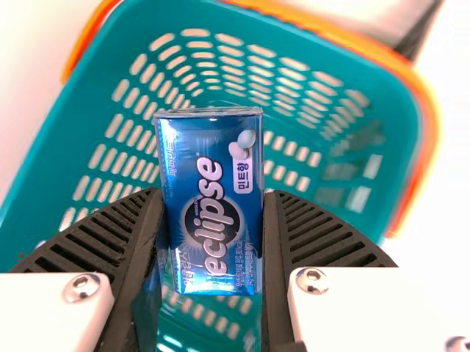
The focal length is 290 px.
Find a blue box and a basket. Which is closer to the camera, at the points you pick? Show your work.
Blue box: pixel (211, 161), depth ≈ 10.3 cm
Basket: pixel (349, 126), depth ≈ 29.6 cm
Compare the depths: 10.3 < 29.6
Closer to the camera: blue box
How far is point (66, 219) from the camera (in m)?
0.274
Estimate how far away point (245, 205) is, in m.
0.108
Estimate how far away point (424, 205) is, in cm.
24.4
